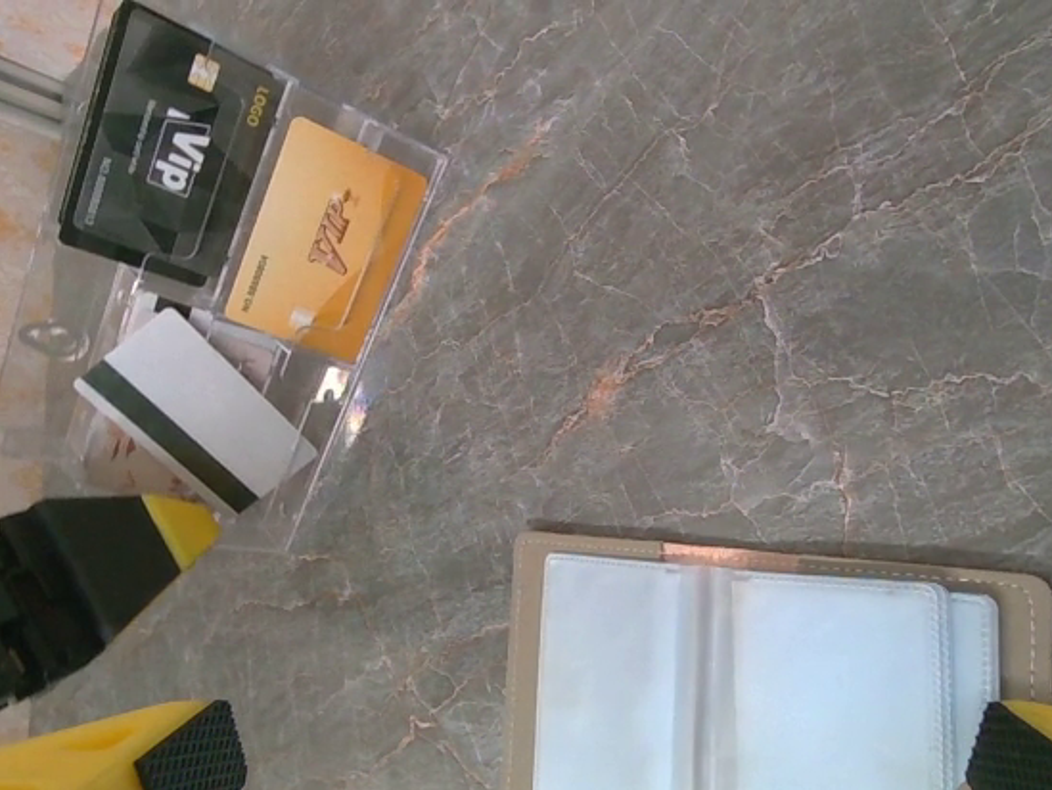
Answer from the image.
(1) Considering the location of the white card at <190, 413>, what displacement along the camera's left/right, up/down and forward/back would the orange card at <326, 231> need to reach it? [cm]
Solution: 6.5 cm left, 7.1 cm down and 2.0 cm forward
(2) From what you can see, is the white card at <190, 413> too wide to fit between fingers opened to 2.3 cm? (yes/no)
Solution: yes
(3) Which way sideways should the card holder at <748, 729> move so that it sits halfway across the photo horizontally?
Solution: left
(4) Which way does the white card at <190, 413> need to move relative to the camera to reach the card holder at <748, 729>, farther or closer?
Solution: closer
(5) The card holder at <748, 729> is the goal: which vertical direction on screen gets the orange card at <326, 231> there?
Solution: down
